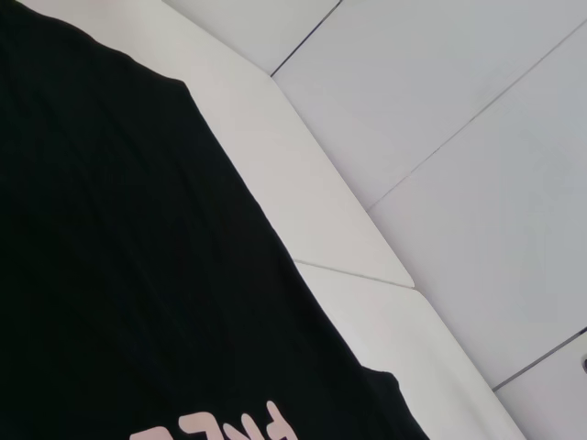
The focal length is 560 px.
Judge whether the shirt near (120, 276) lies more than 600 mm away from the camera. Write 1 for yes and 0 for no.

0

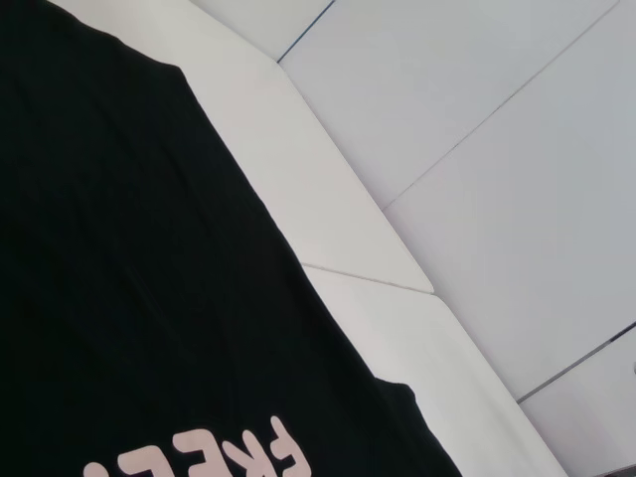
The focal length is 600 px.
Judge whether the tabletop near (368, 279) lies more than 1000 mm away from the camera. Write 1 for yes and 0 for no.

0

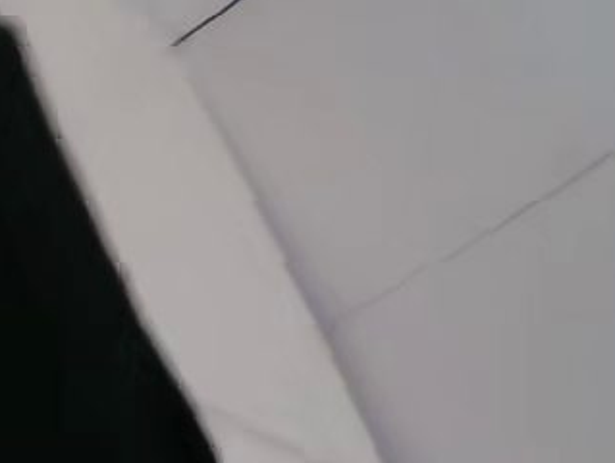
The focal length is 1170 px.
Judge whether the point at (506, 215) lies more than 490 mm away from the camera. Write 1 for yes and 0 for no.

1

